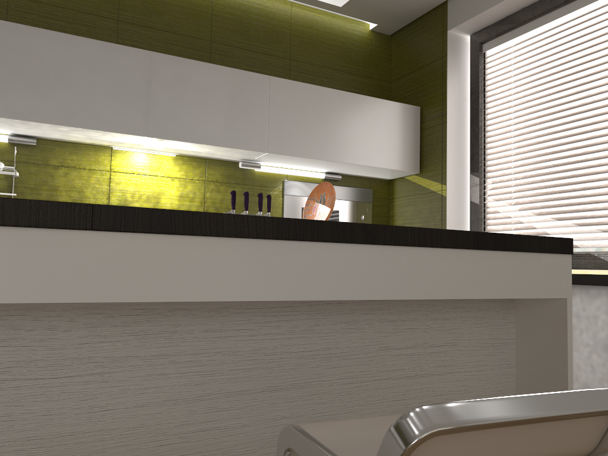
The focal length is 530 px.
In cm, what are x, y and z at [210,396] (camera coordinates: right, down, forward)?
(-24, 43, 135)

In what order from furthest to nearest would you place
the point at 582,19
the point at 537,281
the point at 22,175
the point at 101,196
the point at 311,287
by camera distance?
the point at 582,19
the point at 101,196
the point at 22,175
the point at 537,281
the point at 311,287

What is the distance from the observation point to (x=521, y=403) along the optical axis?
683mm

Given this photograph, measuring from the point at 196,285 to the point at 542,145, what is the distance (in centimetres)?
1119

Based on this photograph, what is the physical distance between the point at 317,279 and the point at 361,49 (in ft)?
8.90

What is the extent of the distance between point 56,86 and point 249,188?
3.88ft

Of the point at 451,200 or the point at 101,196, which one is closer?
the point at 101,196

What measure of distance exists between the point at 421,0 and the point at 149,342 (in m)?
2.80

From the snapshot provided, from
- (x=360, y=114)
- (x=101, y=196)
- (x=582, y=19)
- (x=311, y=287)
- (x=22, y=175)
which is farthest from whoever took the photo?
(x=582, y=19)

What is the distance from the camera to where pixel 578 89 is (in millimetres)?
10831

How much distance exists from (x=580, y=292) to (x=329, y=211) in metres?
1.33

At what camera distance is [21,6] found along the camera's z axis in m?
2.64

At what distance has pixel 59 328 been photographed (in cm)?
119

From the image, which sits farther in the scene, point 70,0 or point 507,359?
point 70,0

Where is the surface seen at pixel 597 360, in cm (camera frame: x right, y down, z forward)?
(127, 57, 227)

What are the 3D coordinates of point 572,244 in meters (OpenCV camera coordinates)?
(0.88, 0.06, 1.72)

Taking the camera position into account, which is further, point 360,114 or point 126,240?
point 360,114

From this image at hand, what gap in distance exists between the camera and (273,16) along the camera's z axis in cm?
330

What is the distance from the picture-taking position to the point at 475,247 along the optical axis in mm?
1522

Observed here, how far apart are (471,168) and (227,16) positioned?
1.73 m

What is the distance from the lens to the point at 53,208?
3.32ft

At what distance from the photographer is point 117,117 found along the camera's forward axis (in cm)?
251

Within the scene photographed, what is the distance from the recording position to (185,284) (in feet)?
3.70
